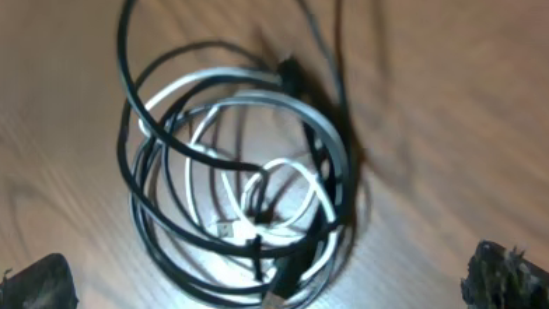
1. I'm wondering how far point (x=318, y=37) is from point (x=448, y=239). I need it in cm. No need to be exact.
15
2. From the camera, how far is point (x=279, y=175) (cm)? No need to be exact.
31
3. Point (x=318, y=37) vs point (x=135, y=42), which is nearer the lens?
point (x=318, y=37)
4. How far into the scene is point (x=72, y=204), counting from the camera (cm)? No need to be exact.
39
5. what's the real distance point (x=360, y=243) to point (x=72, y=204)
I need it in cm. No need to be exact.
25
6. Camera-to-point (x=360, y=243) range (cm)? No need to be exact.
29
7. From point (x=28, y=39), how far is point (x=135, y=42) (cm)? No need to be exact.
13
